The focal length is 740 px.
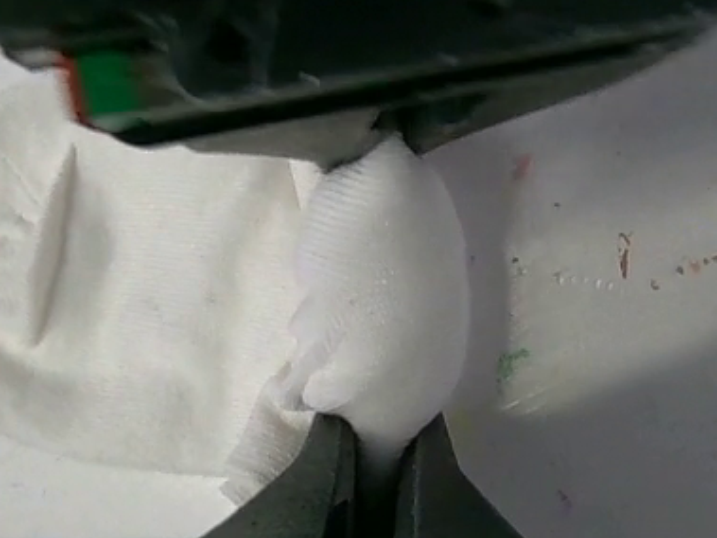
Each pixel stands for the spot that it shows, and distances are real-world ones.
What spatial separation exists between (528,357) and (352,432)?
0.148 feet

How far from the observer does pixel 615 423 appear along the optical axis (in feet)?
0.463

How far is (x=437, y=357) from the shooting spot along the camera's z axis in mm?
131

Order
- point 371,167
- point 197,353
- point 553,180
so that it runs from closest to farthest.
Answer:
point 371,167, point 553,180, point 197,353

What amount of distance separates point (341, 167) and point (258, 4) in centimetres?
7.0

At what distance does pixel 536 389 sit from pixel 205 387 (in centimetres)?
7.4

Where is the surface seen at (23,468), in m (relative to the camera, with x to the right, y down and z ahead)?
(-0.085, 0.051, 0.192)

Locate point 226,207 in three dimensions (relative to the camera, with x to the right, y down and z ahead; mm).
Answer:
(-29, -13, 167)

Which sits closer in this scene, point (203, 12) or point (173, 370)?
point (203, 12)

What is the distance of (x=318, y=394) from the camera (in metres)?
0.131

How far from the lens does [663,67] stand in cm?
14.0

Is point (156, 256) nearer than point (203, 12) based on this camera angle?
No

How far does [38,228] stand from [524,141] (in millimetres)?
114

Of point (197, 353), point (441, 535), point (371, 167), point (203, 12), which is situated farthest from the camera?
point (197, 353)

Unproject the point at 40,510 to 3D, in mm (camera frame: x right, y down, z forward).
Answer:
(-80, 61, 190)

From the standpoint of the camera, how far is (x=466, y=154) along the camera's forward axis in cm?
15.3

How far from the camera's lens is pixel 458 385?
0.501 ft

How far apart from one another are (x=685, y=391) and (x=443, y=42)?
106 millimetres

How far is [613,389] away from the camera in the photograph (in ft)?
0.464

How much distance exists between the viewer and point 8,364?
18.6 centimetres

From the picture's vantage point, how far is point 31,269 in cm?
18.1

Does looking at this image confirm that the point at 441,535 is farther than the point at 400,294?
No

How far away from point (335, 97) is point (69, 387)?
0.452 ft
